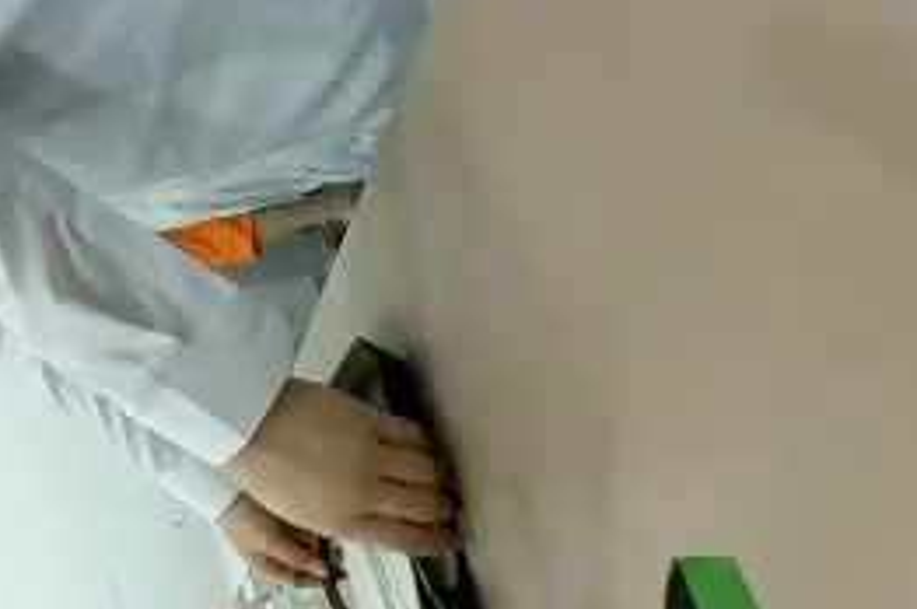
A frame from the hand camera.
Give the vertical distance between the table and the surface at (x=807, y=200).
roughly 0.0 cm
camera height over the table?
roughly 22.0 cm
